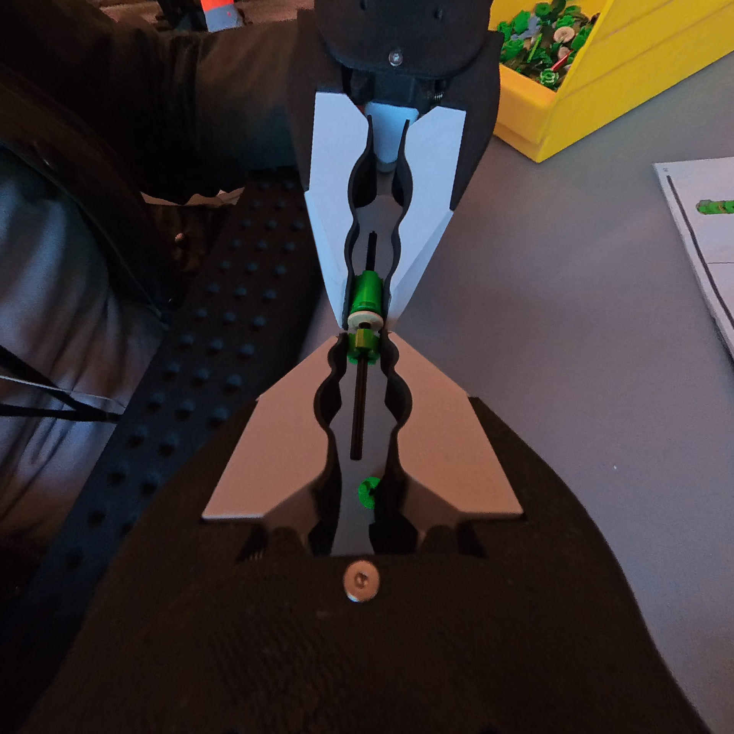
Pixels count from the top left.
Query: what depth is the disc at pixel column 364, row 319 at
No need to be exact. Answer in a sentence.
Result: The distance from the camera to the disc at pixel column 364, row 319 comes out to 0.14 meters.
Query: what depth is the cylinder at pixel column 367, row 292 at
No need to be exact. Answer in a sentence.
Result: The distance from the camera to the cylinder at pixel column 367, row 292 comes out to 0.15 meters.
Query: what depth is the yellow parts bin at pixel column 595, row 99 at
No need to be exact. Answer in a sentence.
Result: The distance from the camera to the yellow parts bin at pixel column 595, row 99 comes out to 0.22 meters.
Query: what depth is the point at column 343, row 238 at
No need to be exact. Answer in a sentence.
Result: The distance from the camera to the point at column 343, row 238 comes out to 0.14 meters.
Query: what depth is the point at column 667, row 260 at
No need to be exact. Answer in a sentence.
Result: The distance from the camera to the point at column 667, row 260 comes out to 0.20 meters.
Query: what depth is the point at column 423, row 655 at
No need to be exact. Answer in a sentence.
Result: The distance from the camera to the point at column 423, row 655 comes out to 0.04 meters.
